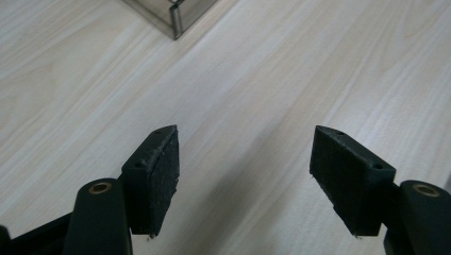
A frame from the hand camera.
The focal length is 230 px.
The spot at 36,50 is 0 inches above the table.
